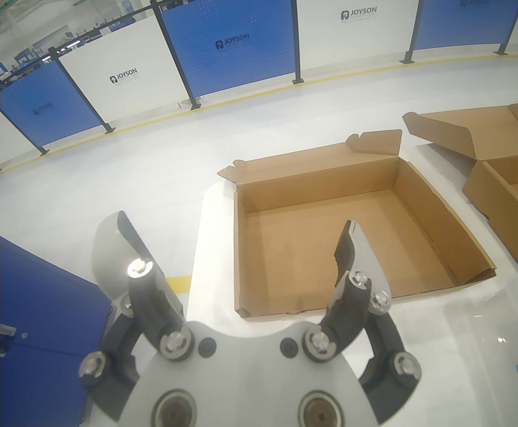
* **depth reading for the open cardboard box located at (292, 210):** 397 mm
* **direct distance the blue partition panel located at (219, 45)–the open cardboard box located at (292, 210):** 2915 mm
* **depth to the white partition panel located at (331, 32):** 2260 mm
